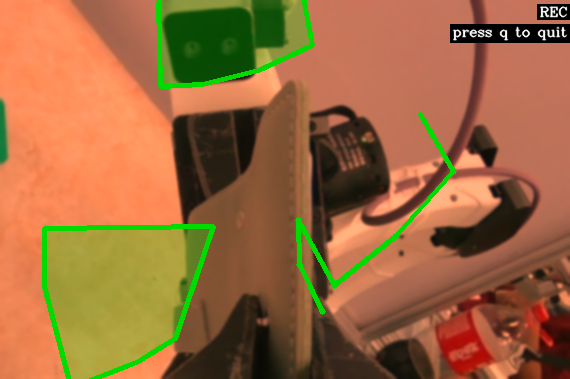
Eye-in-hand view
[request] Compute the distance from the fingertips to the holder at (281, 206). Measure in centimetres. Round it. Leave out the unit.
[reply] 3
